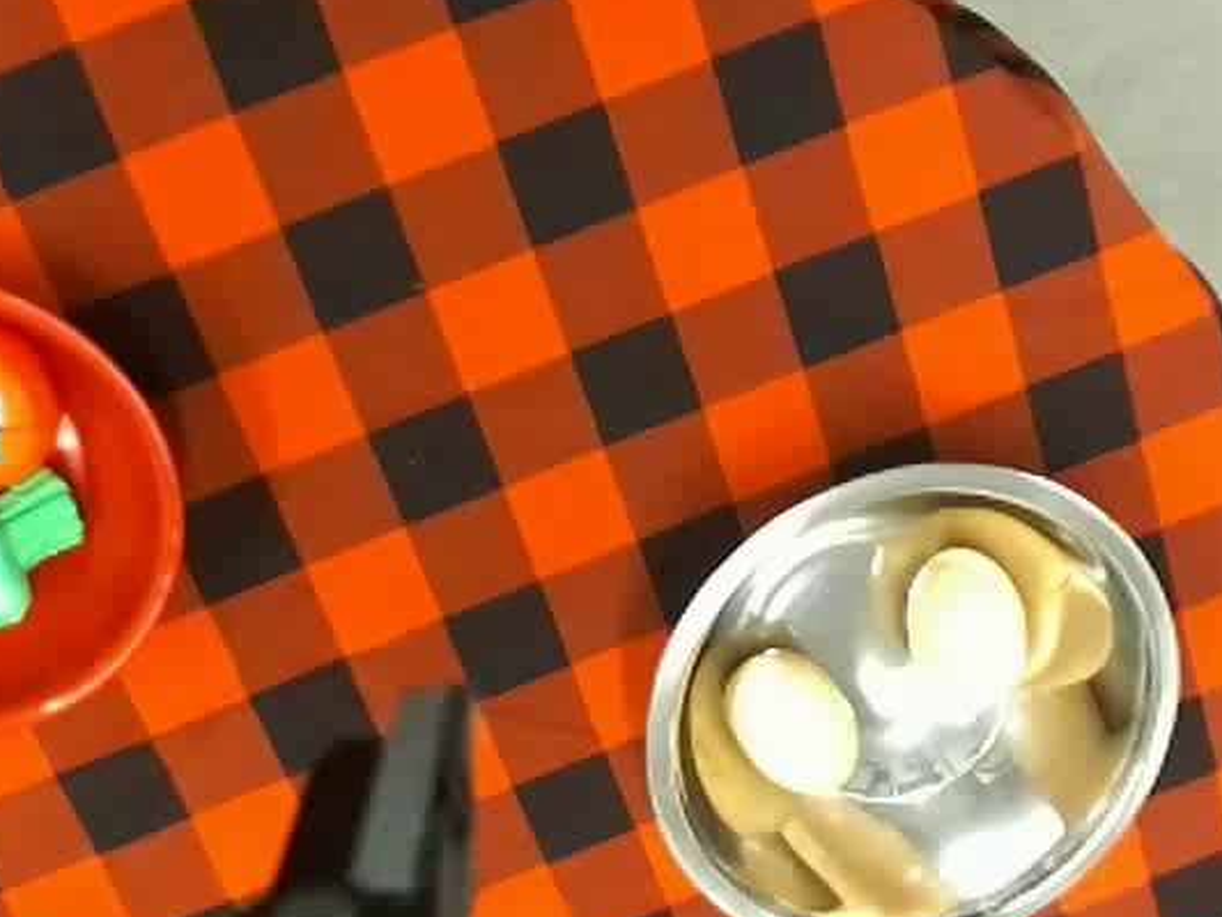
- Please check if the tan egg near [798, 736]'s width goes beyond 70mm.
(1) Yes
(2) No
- 2
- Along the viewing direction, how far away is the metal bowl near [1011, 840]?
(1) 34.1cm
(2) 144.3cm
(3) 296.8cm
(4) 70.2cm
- 4
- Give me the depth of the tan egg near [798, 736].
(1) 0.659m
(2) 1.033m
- 1
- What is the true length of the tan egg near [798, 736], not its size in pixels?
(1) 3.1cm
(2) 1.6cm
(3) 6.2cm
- 3
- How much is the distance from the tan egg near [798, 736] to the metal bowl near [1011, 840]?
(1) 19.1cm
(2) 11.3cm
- 2
